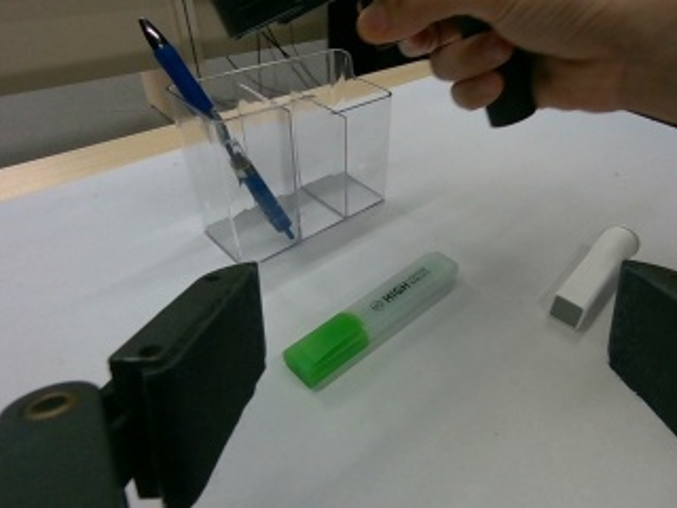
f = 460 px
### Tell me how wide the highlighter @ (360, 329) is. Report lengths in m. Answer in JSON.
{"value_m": 0.026}

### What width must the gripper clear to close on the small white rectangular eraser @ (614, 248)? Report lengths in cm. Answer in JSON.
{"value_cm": 2.0}

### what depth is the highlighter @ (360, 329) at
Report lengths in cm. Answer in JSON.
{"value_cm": 24.6}

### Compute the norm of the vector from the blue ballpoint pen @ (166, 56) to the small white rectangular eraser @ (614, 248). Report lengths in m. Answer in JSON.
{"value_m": 0.290}

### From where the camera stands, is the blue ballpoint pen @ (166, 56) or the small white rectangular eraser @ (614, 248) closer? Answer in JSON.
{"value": "blue ballpoint pen"}

